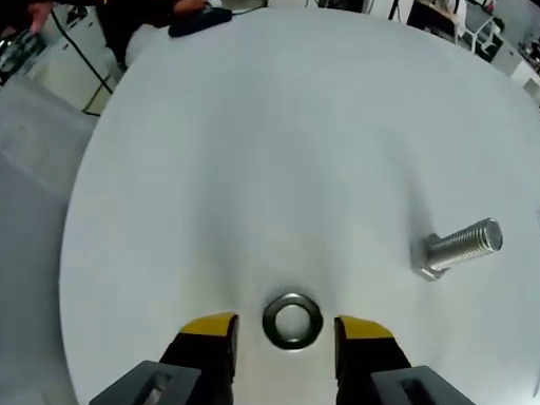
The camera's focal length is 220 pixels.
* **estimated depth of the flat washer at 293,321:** 11.4 cm
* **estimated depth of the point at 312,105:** 17.7 cm
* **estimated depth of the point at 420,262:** 11.5 cm
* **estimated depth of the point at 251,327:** 11.4 cm
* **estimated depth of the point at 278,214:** 14.0 cm
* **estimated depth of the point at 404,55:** 22.7 cm
